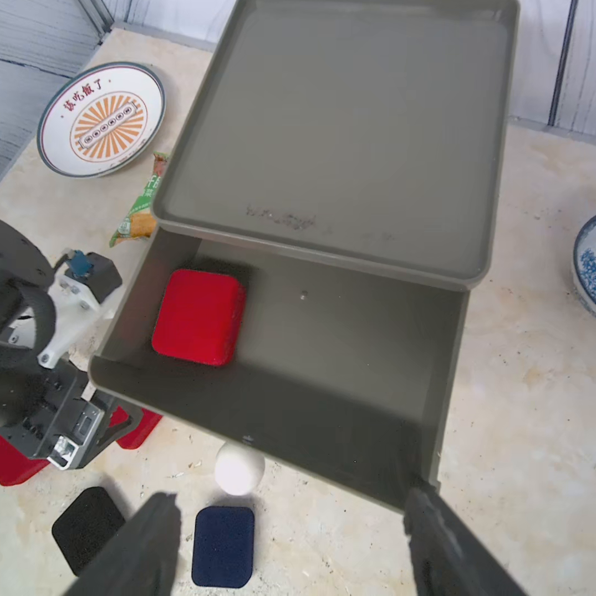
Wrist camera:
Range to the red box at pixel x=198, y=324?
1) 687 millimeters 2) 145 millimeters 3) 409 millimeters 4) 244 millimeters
4

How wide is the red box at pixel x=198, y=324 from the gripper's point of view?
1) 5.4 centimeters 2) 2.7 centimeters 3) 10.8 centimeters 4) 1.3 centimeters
1

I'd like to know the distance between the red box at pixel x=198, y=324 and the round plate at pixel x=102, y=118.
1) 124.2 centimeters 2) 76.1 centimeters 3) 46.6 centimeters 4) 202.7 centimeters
3

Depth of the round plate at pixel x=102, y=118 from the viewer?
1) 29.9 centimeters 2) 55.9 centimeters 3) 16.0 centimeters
2

